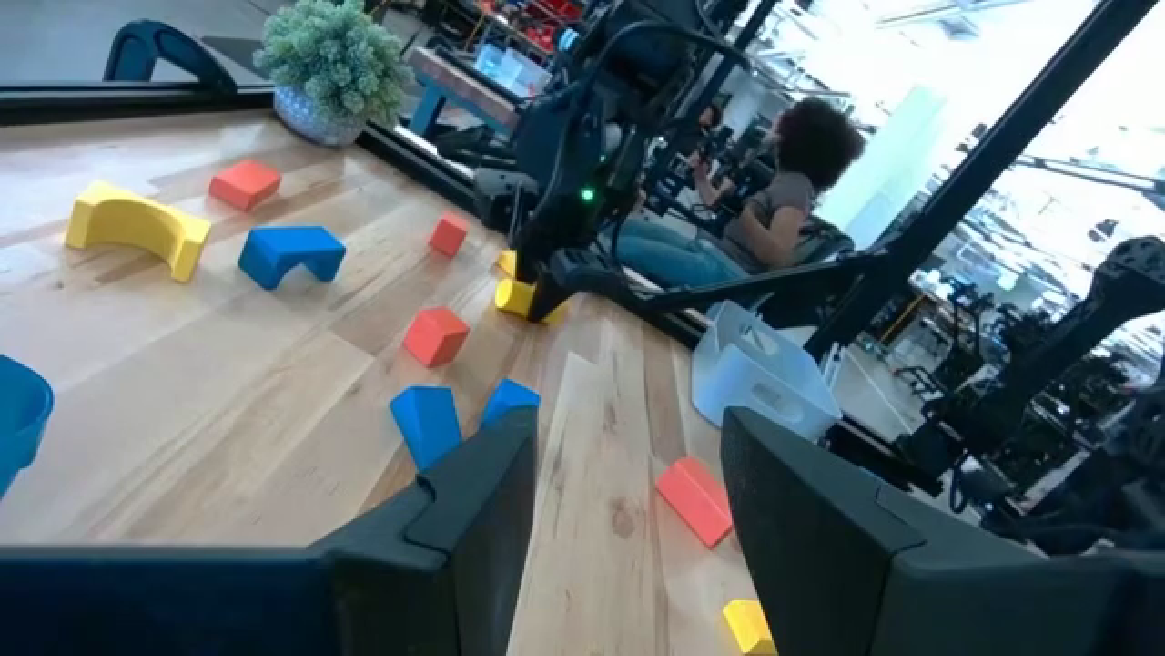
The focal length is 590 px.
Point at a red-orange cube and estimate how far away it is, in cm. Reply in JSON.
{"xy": [439, 330], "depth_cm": 41.4}
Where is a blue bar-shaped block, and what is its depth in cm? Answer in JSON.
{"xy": [519, 392], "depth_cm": 40.4}
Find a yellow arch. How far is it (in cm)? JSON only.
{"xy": [119, 217], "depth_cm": 33.7}
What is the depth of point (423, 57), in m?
1.634
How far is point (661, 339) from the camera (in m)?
0.751
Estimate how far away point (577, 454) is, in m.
0.435
